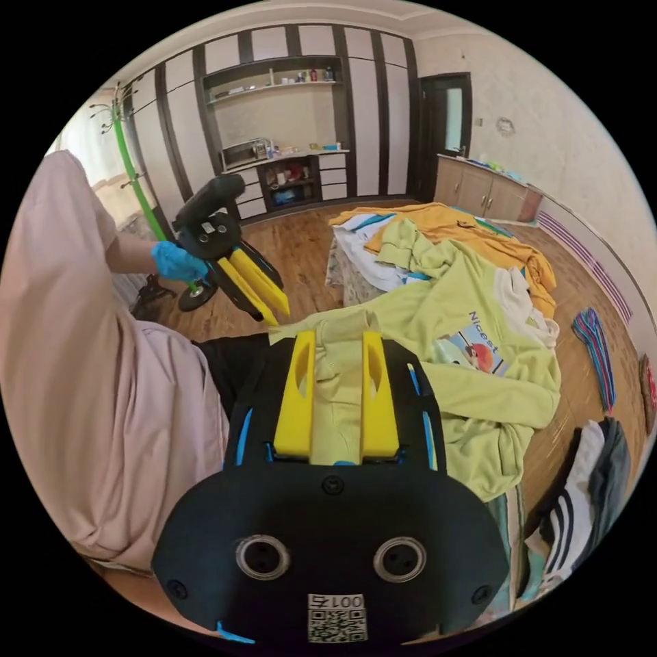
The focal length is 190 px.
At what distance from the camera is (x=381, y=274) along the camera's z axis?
55.5 cm

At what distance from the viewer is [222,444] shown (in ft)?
0.621

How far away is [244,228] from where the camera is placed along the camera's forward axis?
2.550 metres

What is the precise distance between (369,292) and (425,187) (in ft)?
10.502

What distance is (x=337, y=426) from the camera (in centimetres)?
27.9

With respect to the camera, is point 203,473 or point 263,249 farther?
point 263,249

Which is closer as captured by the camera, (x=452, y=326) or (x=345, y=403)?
(x=345, y=403)

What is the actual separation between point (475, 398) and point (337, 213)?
9.624 ft

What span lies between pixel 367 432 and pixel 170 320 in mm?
2187

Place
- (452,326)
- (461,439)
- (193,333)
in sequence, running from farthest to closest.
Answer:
(193,333), (452,326), (461,439)

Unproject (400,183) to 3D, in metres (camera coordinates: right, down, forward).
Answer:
(1.223, -2.644, 2.638)

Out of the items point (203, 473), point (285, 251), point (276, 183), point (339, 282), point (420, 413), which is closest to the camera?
point (420, 413)

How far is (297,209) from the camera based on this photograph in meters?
2.704

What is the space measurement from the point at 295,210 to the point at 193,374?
3243mm

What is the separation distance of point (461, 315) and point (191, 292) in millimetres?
2202

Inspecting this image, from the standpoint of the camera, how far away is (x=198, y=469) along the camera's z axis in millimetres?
150

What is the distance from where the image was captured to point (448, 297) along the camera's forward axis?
40.8cm

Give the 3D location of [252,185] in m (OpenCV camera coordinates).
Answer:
(-1.161, -2.183, 2.210)

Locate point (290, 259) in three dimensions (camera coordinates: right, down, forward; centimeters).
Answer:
(-41.5, -75.0, 184.4)

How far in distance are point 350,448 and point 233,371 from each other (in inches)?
8.37

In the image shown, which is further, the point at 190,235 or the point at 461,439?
the point at 461,439

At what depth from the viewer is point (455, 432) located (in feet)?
0.826

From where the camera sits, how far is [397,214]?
27.66 inches
